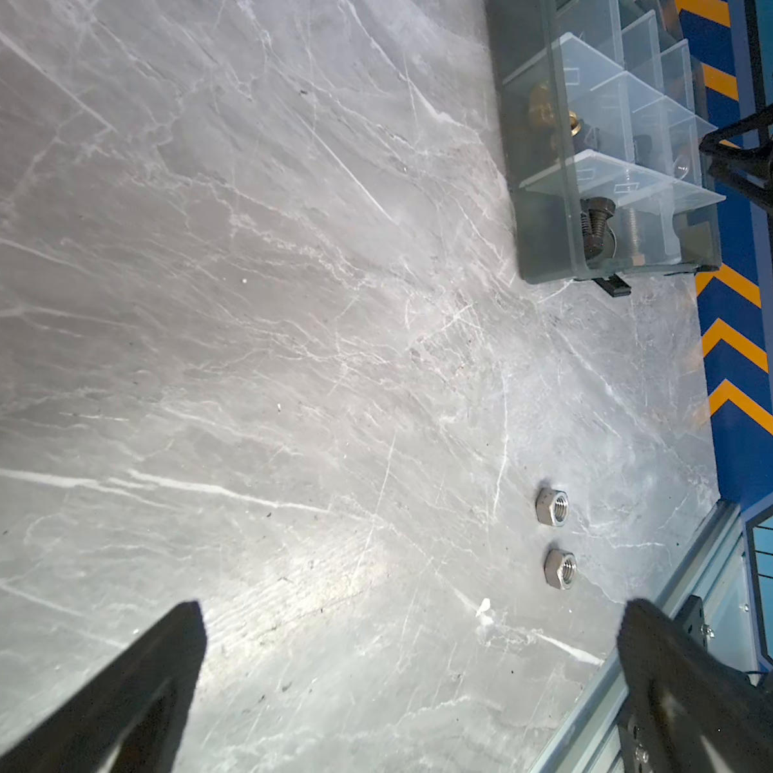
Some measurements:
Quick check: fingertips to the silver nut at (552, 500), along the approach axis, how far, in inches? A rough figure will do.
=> Looks like 7 in.
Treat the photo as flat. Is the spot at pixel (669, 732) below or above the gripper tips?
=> In the photo, the spot at pixel (669, 732) is below the gripper tips.
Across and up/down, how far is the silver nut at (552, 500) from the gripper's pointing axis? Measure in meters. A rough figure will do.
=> The gripper should go 0.10 m to the right and 0.12 m down.
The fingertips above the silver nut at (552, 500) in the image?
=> No.
